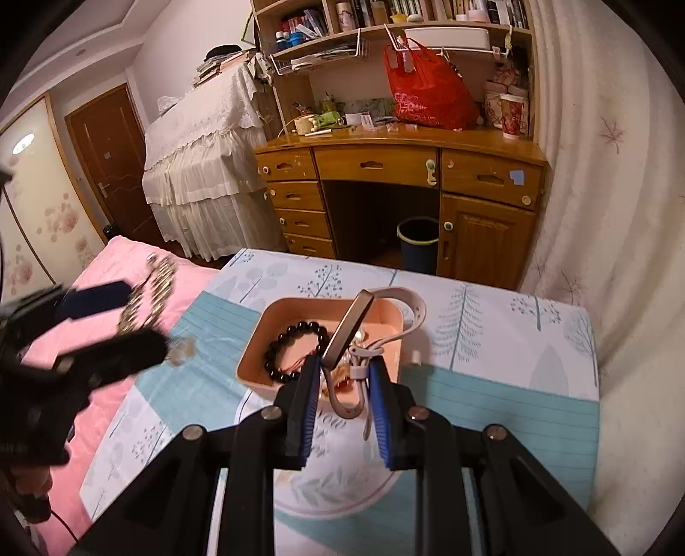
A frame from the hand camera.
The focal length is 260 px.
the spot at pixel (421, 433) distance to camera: 72 mm
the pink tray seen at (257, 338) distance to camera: 308 mm
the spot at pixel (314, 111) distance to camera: 1189 mm
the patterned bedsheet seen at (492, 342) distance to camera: 281 mm
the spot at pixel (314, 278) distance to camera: 423 mm
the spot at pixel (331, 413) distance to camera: 265 mm
